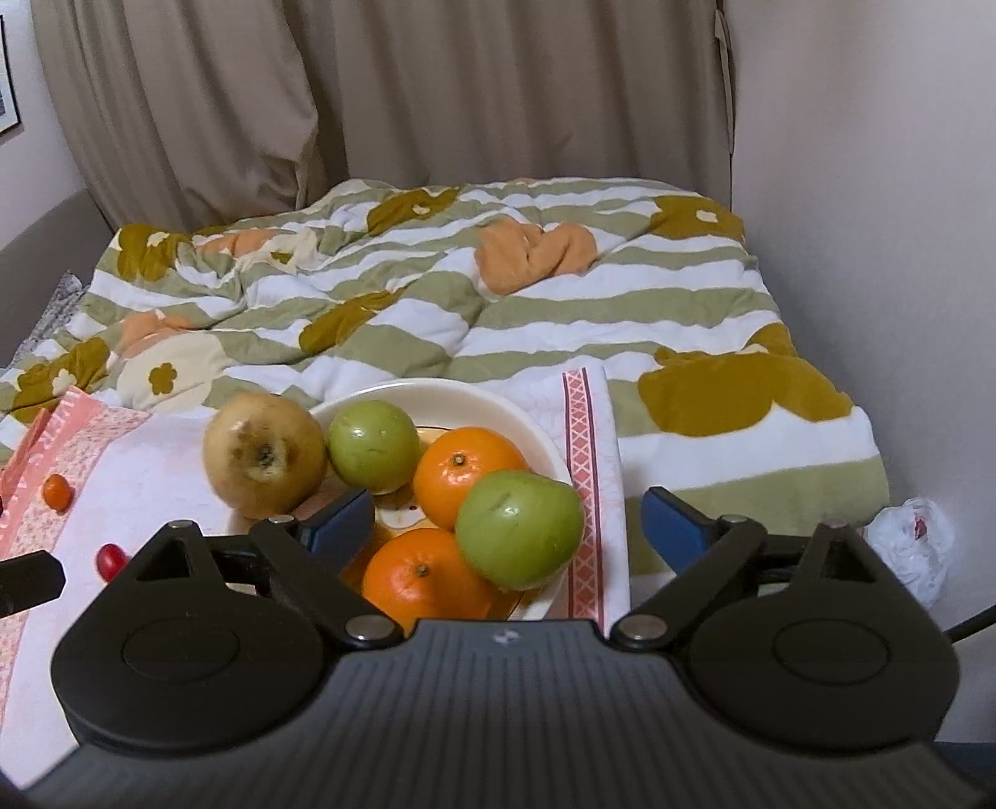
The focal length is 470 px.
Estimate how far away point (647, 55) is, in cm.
95.8
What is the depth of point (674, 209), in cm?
87.6
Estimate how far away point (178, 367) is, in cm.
70.0
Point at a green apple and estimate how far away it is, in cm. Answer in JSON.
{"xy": [520, 523], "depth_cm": 16.9}
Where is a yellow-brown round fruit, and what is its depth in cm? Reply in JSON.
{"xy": [264, 445], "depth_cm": 20.9}
